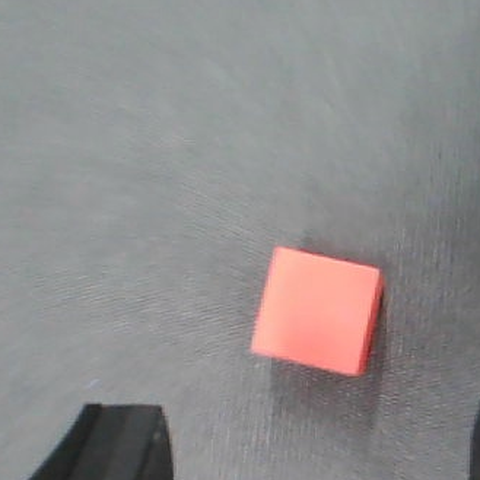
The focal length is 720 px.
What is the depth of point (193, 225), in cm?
26.6
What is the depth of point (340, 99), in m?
0.267
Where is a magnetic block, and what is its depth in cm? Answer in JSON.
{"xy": [320, 304], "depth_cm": 22.1}
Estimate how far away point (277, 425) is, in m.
0.251
